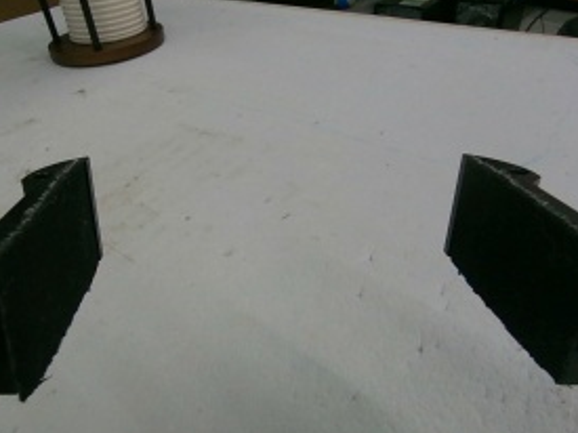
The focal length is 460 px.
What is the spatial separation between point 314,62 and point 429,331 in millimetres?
246

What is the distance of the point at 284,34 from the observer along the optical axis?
0.404m

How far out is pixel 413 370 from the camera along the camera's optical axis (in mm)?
144

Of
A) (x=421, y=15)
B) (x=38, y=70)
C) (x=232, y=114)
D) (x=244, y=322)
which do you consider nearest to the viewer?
(x=244, y=322)

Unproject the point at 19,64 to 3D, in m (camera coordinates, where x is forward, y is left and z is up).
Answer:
(0.391, 0.247, 0.140)

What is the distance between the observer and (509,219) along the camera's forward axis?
0.093 metres

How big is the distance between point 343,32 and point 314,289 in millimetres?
294

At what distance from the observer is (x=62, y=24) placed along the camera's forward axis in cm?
49.4

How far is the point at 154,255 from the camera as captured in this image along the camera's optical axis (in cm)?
18.5

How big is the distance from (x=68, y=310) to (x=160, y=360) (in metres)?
0.066

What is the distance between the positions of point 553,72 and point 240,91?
0.657 feet

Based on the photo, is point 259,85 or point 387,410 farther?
point 259,85

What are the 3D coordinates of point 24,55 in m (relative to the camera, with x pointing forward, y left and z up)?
(0.408, 0.254, 0.155)

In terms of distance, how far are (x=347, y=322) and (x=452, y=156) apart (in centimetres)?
11.8

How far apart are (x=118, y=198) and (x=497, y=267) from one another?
0.577 feet

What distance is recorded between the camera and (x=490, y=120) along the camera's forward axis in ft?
0.857

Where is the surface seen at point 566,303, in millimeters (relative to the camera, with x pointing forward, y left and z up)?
(79, -44, -14)

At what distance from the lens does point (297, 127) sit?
26.8 centimetres

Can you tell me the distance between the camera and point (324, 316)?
0.160m

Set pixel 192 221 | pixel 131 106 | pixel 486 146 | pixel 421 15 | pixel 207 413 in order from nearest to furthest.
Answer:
1. pixel 207 413
2. pixel 192 221
3. pixel 486 146
4. pixel 131 106
5. pixel 421 15

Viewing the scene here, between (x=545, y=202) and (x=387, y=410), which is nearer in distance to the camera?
(x=545, y=202)

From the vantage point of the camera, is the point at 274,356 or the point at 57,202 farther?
the point at 274,356

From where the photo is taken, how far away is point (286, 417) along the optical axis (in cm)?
13.2
